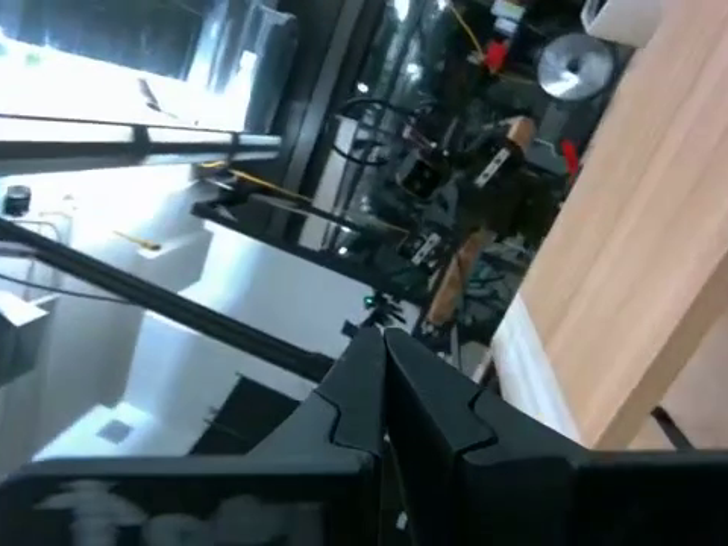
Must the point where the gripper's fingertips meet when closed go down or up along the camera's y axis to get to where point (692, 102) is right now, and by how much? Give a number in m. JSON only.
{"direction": "up", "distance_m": 0.099}

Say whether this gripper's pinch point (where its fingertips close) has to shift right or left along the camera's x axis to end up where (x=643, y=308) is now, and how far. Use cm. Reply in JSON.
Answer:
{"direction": "right", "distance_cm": 11.1}

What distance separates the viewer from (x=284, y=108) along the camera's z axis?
346.5 cm

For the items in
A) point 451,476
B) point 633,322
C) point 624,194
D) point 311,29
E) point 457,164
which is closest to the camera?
point 451,476

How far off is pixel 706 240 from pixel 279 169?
136.46 inches

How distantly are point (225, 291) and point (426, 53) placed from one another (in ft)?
7.471

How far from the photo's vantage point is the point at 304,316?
2839mm

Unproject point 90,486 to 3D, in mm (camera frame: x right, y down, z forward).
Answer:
(-19, 15, 34)

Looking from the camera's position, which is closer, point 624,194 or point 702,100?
point 702,100

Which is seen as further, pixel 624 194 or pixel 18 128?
pixel 18 128

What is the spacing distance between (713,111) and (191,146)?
2.837m

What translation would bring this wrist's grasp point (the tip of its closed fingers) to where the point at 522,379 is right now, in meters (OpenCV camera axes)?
(0.091, 0.047, 0.199)

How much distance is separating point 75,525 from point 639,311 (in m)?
0.223

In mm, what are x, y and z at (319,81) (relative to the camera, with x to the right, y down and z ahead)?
(-315, -1334, 3414)

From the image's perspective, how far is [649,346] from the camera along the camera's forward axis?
19.4 centimetres

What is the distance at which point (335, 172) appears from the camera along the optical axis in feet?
11.363

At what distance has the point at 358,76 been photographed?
12.021 ft

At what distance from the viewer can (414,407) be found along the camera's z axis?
0.251 feet

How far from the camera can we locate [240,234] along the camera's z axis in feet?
9.339

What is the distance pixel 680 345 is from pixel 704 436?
0.214 metres

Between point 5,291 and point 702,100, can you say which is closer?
point 702,100

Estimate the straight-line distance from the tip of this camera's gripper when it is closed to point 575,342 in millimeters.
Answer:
180

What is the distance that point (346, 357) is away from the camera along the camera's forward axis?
0.089 m

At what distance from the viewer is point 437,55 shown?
364.5 cm

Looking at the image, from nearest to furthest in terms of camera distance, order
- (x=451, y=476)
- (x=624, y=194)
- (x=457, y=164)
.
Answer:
1. (x=451, y=476)
2. (x=624, y=194)
3. (x=457, y=164)

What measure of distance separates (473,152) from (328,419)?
0.540m

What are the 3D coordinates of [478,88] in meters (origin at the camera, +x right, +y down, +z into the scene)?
(0.842, -1.362, 3.672)
